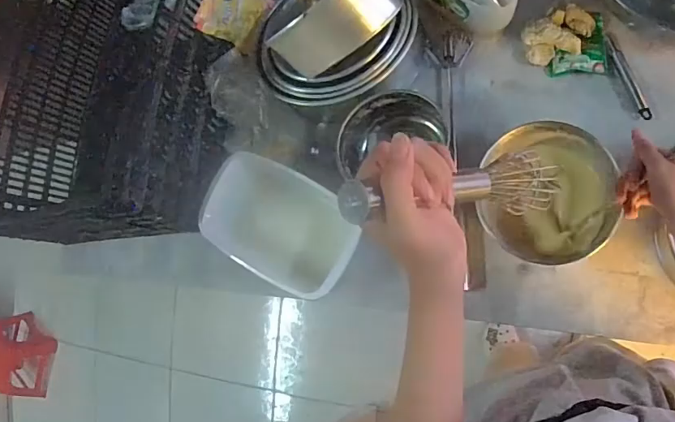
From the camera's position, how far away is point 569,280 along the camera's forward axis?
544mm

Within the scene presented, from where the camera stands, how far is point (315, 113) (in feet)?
2.217

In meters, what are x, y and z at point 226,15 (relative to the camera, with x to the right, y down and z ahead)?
(-0.172, -0.287, 0.679)

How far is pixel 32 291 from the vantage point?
1.829 metres

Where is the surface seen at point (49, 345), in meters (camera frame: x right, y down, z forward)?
(-1.236, 0.452, 1.793)

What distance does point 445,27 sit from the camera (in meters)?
0.657

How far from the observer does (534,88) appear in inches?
23.69

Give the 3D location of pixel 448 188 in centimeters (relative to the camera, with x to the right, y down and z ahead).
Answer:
(6.8, -1.4, 30.7)

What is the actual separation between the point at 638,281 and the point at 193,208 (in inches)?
22.63

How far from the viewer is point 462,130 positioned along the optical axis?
0.623 meters

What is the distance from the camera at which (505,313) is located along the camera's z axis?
559 mm

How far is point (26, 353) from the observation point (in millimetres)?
1867

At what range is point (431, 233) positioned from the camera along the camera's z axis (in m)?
0.288
